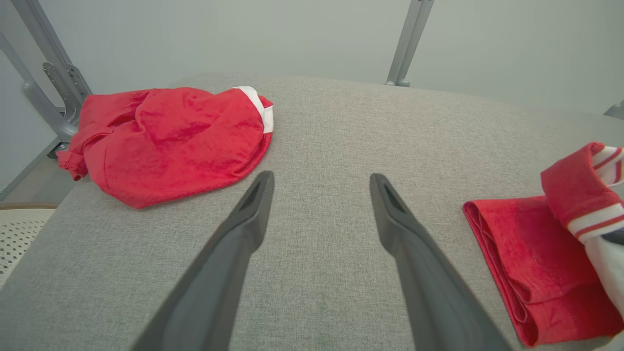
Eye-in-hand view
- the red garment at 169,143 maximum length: 9.3 inches
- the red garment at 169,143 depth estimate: 10.1 inches
